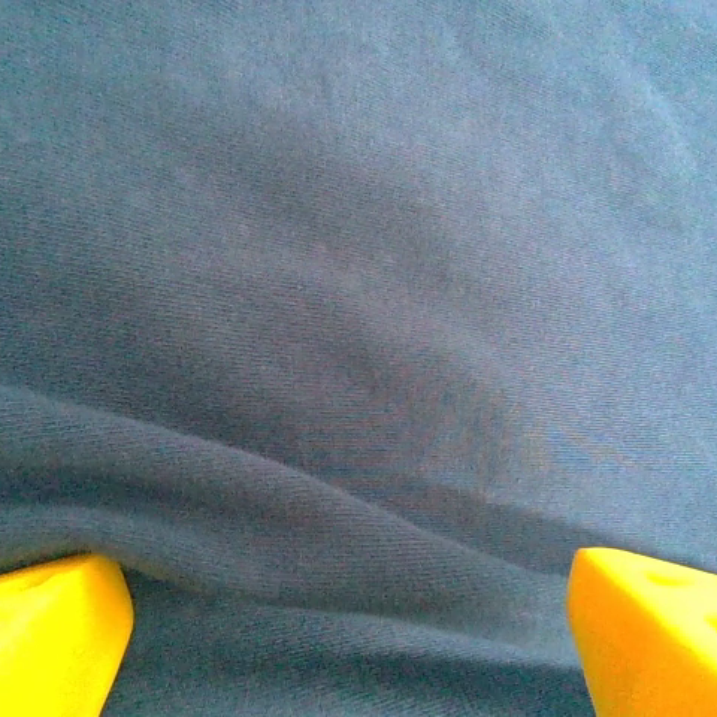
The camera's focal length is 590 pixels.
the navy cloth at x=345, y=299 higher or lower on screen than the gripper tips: higher
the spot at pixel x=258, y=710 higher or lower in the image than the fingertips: lower
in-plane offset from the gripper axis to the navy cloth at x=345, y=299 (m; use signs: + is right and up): [0.001, 0.034]
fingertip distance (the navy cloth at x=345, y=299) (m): 0.051
